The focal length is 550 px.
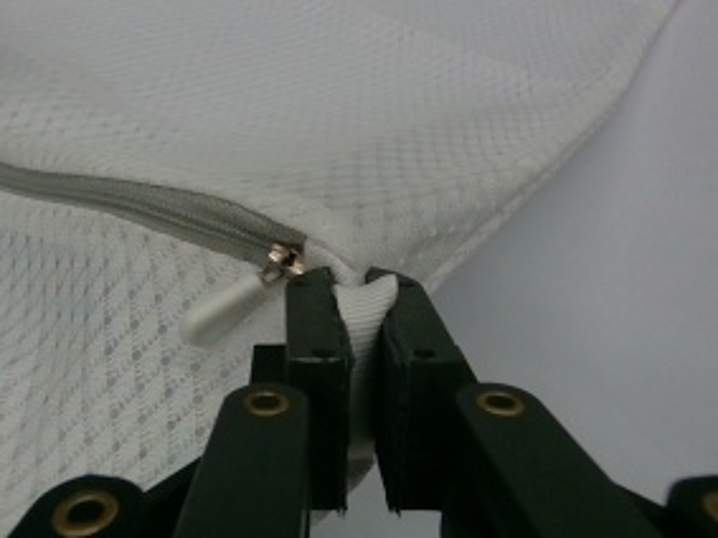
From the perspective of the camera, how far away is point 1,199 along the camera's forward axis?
173mm

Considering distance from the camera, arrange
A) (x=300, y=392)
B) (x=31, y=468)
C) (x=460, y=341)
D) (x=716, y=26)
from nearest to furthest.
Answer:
(x=300, y=392) < (x=31, y=468) < (x=460, y=341) < (x=716, y=26)

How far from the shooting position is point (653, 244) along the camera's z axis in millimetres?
238

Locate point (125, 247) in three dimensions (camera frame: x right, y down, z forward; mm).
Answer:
(-60, -6, 137)

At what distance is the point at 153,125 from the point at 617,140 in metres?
0.215

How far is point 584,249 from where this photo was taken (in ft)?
0.754

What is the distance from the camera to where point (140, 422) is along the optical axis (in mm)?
111

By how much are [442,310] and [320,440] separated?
128 millimetres

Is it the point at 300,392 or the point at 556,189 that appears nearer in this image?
the point at 300,392

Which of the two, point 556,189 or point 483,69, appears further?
point 483,69

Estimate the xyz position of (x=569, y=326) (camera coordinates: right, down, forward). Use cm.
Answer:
(7.4, 2.1, 20.5)

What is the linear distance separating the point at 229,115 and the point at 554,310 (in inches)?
6.15

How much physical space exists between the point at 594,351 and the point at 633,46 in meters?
0.214

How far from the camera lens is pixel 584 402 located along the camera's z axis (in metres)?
0.188

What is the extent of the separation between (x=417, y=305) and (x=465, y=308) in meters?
0.114

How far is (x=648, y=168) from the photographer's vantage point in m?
0.268

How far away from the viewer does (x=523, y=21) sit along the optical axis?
1.081 ft

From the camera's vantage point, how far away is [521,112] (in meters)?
0.268

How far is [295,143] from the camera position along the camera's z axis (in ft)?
0.778

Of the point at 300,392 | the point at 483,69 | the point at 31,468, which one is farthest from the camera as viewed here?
the point at 483,69

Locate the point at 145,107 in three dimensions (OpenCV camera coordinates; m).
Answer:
(-0.094, -0.071, 0.235)

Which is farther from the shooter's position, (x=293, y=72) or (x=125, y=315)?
(x=293, y=72)

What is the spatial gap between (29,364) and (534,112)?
0.236 metres
